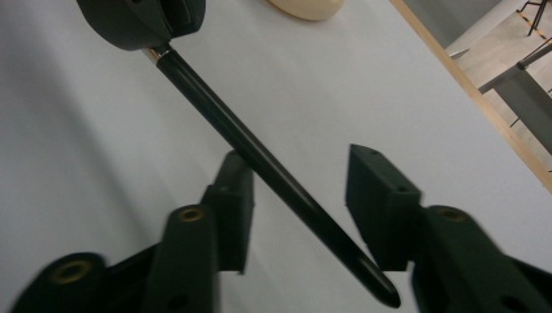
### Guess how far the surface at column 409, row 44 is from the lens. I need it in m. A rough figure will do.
0.34m

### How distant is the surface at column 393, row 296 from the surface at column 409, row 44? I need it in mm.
343mm

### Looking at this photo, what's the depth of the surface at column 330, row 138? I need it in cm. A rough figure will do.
21cm

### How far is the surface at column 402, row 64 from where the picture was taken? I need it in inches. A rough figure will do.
12in

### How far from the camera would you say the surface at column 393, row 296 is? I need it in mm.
75mm

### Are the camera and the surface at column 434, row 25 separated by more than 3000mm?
no

